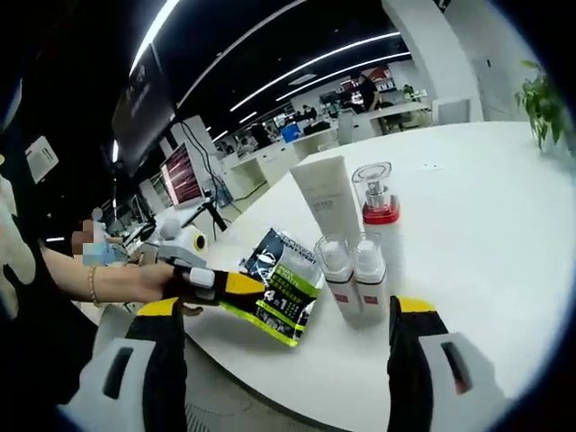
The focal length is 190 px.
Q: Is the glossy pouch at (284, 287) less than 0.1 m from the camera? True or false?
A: false
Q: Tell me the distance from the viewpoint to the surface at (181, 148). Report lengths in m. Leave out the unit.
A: 0.63
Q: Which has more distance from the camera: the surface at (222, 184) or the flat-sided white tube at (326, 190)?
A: surface at (222, 184)
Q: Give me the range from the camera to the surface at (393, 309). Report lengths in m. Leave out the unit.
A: 0.08
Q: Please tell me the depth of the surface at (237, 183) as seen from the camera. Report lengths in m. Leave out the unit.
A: 3.75
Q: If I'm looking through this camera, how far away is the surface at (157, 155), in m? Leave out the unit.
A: 4.27
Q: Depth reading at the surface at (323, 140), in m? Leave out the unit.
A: 2.86
